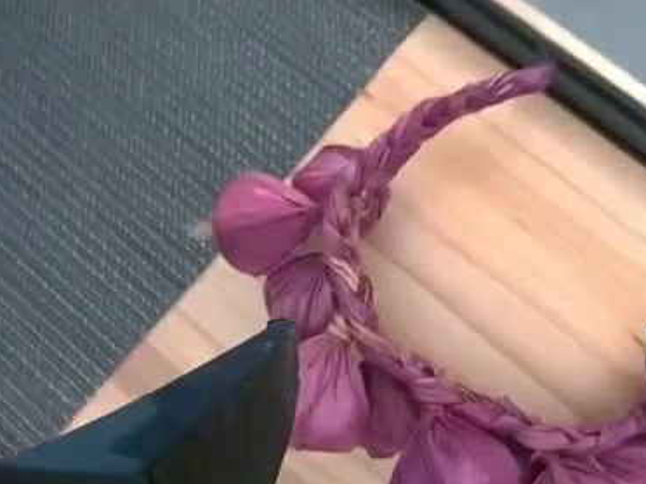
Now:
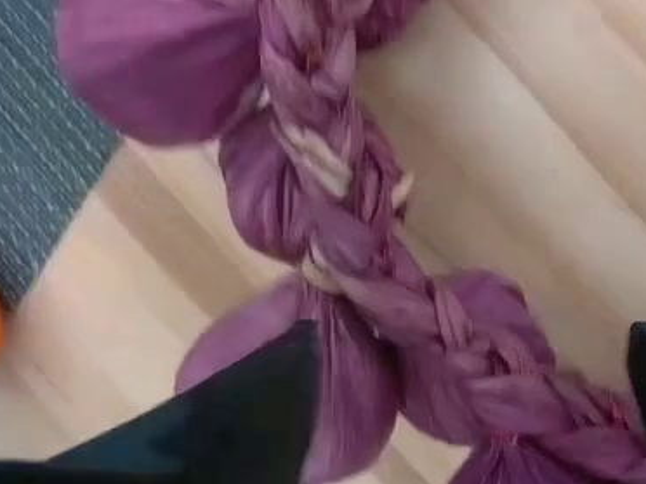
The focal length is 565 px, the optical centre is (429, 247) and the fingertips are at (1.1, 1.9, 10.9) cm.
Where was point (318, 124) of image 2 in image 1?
[347, 257]
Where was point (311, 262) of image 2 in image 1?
[334, 325]
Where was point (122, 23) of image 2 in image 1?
[257, 206]
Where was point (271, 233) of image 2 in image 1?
[302, 320]
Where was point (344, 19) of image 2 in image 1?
[358, 217]
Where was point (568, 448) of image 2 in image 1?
[467, 410]
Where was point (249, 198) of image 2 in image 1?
[292, 299]
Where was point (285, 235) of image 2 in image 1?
[309, 323]
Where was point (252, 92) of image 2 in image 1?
[297, 249]
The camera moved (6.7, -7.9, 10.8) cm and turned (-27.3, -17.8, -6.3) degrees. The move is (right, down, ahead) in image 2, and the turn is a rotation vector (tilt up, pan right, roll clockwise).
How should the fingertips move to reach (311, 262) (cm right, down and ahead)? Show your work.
Same point in image 1: (334, 325)
Lens distortion: small
Without the rotation = (334, 325) rotated by (27.3, 17.8, 6.3) degrees = (521, 45)
Parallax in y = 45 − 262 = -217 px
Pixels from centre = 45 − 247 = -202 px
Depth = (focal length × move down − pixels from centre × move ahead) ÷ parallax = (565 × (-7.9) − (-202) × 10.8) ÷ (-217) = (-4463.5 − (-2181.6)) ÷ (-217) = -2281.9 ÷ (-217) = 10.5 cm
Right of the camera = (x − centre x) × depth ÷ focal length = (311 − 429) × 10.5 ÷ 565 = -2.2 cm
Down from the camera = (y − centre y) × depth ÷ focal length = (262 − 247) × 10.5 ÷ 565 = 0.3 cm
Offset = (right, down, depth) − fingertips = (-2.2, 0.3, 10.5) − (1.1, 1.9, 10.9) = (-3.3, -1.6, -0.4) cm
Would closing now pinch that exact spot? maybe
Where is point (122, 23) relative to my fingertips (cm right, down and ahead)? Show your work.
Same point in image 1: (257, 206)
Lens distortion: small
Without the rotation = (257, 206) rotated by (27.3, 17.8, 6.3) degrees = (450, -103)
Parallax in x = 450 − 122 = 328 px
Pixels from centre = 450 − 429 = 21 px
Depth = (focal length × move right − pixels from centre × move ahead) ÷ parallax = (565 × 6.7 − 21 × 10.8) ÷ 328 = (3785.5 − 226.8) ÷ 328 = 3558.7 ÷ 328 = 10.8 cm
Right of the camera = (x − centre x) × depth ÷ focal length = (122 − 429) × 10.8 ÷ 565 = -5.9 cm
Down from the camera = (y − centre y) × depth ÷ focal length = (23 − 247) × 10.8 ÷ 565 = -4.3 cm
Offset = (right, down, depth) − fingertips = (-5.9, -4.3, 10.8) − (1.1, 1.9, 10.9) = (-7.0, -6.2, -0.1) cm
Would closing now pinch that exact spot? no
